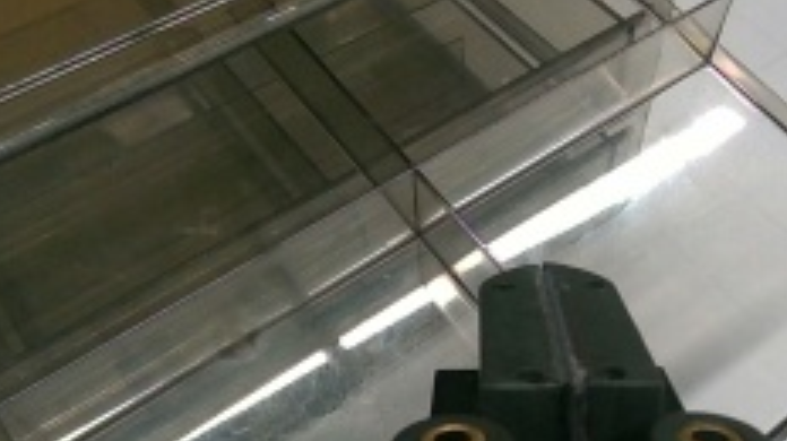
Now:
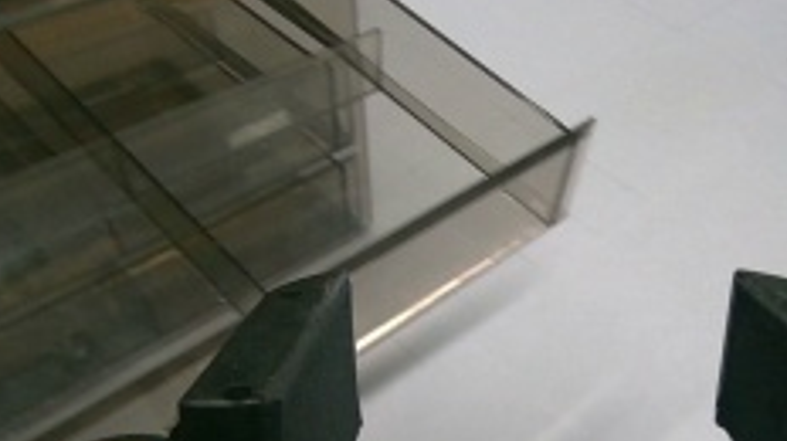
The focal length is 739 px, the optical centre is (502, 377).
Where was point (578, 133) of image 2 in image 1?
out of view
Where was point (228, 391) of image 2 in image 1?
on the gripper
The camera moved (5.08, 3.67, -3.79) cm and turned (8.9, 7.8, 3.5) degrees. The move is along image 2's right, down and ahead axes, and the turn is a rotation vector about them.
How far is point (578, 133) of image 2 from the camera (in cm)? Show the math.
Same point in image 1: out of view, so can't triangulate
Depth by eye: about 15.7 cm
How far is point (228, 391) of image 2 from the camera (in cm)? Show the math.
Same point in image 1: it moves with the camera, so can't triangulate
Depth by eye: about 7.8 cm
